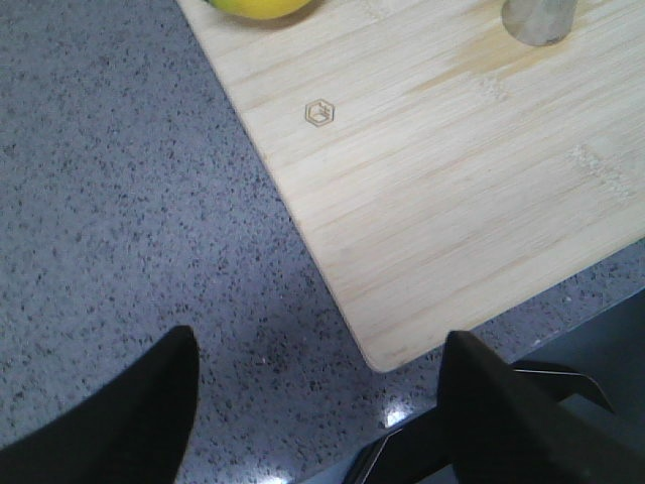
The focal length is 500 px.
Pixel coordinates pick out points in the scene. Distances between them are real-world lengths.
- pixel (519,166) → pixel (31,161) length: 27 cm
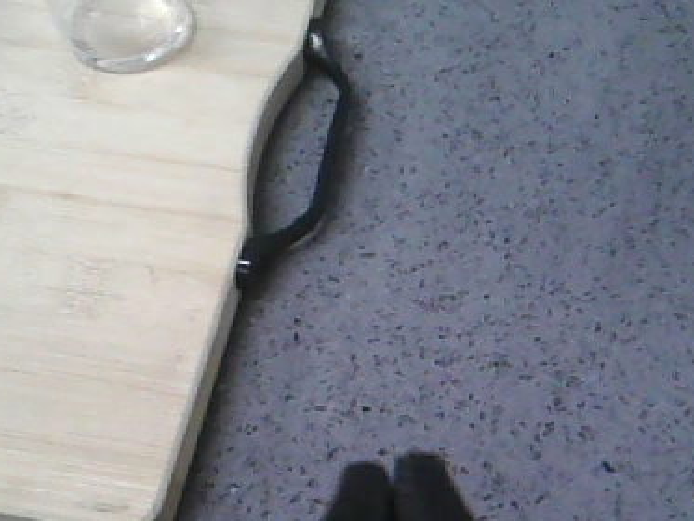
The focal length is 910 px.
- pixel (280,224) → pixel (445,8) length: 12 cm
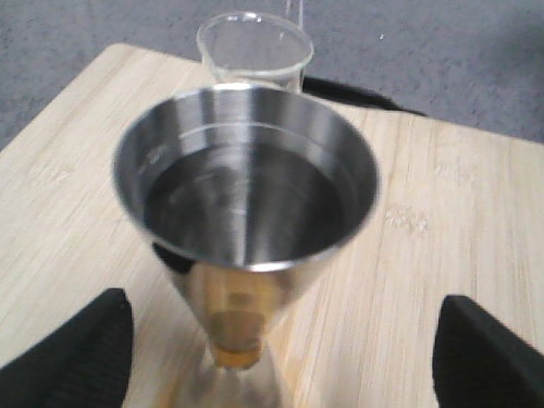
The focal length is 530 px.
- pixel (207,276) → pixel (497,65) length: 36 cm
